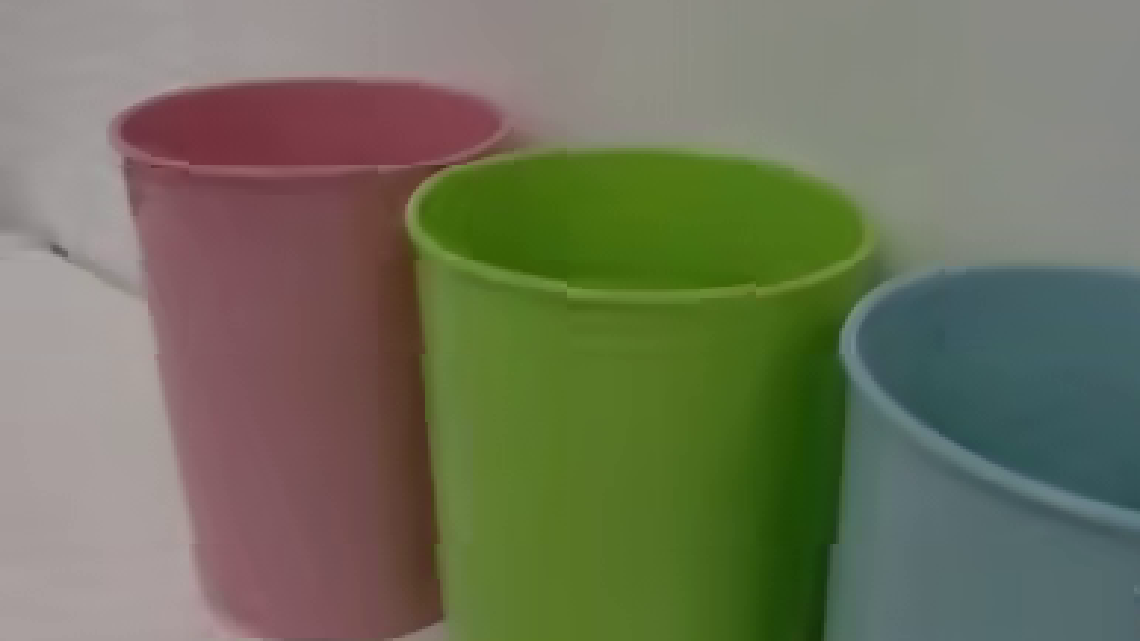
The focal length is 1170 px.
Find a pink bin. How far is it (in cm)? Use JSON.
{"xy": [279, 267], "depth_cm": 43.1}
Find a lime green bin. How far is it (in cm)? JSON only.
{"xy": [636, 423], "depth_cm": 35.2}
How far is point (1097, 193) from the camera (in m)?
0.394
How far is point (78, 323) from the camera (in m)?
0.790
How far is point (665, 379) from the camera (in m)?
0.345
